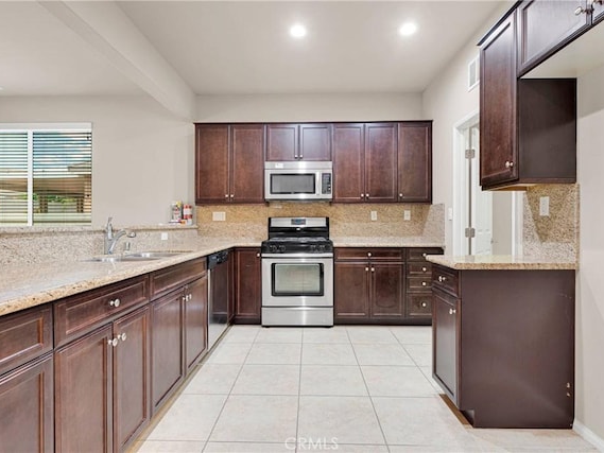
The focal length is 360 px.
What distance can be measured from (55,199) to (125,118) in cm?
142

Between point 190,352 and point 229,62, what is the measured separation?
2809 millimetres

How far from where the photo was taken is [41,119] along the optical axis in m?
4.62

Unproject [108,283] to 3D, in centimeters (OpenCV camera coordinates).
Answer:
(-81, 24, 150)

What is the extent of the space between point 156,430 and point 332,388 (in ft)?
3.72

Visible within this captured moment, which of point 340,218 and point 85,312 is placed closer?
point 85,312

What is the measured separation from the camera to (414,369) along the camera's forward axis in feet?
9.34

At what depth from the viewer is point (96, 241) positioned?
2.46 metres

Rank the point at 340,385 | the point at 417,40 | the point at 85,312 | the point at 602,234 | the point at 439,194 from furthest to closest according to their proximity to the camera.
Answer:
the point at 439,194
the point at 417,40
the point at 340,385
the point at 602,234
the point at 85,312

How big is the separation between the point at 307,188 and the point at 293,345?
5.85 feet

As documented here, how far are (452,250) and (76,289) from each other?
3.30 meters

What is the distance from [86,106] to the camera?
460 centimetres

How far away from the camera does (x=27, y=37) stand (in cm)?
318

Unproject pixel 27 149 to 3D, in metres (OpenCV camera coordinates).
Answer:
(-3.61, -1.02, 4.68)

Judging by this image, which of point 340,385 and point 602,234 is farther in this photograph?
point 340,385

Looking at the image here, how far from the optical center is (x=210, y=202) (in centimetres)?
433

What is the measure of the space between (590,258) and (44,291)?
8.03ft

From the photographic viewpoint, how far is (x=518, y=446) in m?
1.87

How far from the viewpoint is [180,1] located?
2.63m

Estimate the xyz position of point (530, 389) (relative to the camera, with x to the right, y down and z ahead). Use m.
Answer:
(1.25, 0.90, 2.01)

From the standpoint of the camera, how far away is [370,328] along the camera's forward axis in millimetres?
3978

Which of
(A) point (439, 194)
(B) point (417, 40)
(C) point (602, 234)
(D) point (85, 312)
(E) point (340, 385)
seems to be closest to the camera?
(D) point (85, 312)

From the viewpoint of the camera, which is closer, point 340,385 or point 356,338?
point 340,385
